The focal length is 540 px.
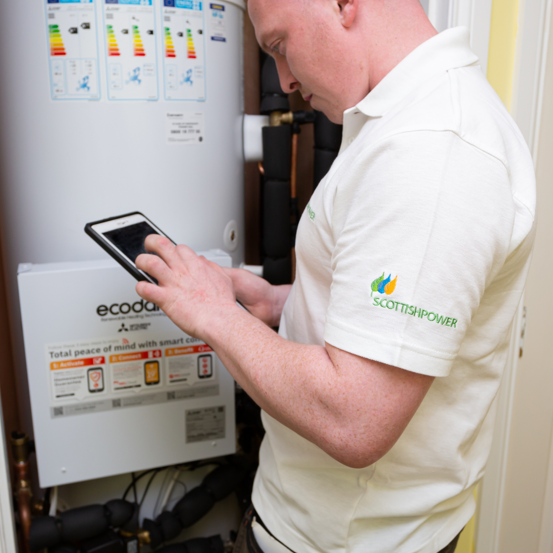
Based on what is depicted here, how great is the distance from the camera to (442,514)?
0.75 m

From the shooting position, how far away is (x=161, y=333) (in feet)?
3.38

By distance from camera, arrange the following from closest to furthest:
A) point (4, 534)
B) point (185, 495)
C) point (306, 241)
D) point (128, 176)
point (306, 241) < point (4, 534) < point (128, 176) < point (185, 495)

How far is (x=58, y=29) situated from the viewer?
36.9 inches

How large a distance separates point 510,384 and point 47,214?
101 cm

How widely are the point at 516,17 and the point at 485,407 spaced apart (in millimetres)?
750

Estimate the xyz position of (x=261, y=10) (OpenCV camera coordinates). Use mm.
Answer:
(-19, -333, 679)

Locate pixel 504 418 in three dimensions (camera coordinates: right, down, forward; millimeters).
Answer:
(497, 309, 1177)

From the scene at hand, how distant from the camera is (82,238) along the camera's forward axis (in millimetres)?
1025

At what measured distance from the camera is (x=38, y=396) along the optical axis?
38.4 inches

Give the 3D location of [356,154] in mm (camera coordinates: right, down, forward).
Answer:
(87, -133, 593)

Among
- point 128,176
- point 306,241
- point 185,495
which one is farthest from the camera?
point 185,495

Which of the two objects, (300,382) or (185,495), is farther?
(185,495)

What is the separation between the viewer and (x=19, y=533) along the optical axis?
121cm

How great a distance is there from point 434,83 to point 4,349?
1174mm

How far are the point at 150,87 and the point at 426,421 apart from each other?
2.43ft

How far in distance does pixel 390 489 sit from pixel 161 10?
873mm

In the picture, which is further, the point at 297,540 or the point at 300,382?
the point at 297,540

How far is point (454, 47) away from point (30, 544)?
112cm

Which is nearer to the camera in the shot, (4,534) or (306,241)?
(306,241)

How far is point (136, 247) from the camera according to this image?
83 centimetres

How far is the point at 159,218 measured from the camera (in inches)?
41.4

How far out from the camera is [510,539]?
1.26 m
